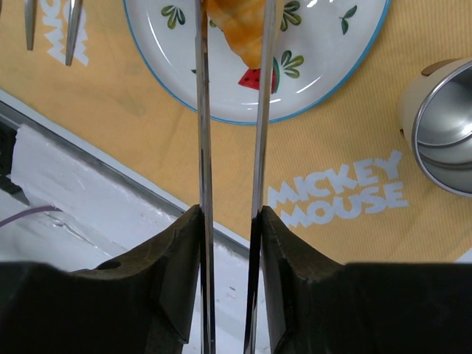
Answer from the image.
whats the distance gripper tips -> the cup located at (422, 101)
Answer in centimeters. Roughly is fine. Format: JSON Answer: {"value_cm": 12}
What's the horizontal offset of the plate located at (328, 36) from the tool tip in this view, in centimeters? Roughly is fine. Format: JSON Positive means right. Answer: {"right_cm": 7}
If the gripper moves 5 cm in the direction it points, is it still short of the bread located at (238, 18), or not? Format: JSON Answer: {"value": true}
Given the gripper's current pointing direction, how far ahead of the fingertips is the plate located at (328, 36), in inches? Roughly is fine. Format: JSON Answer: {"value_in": 5}
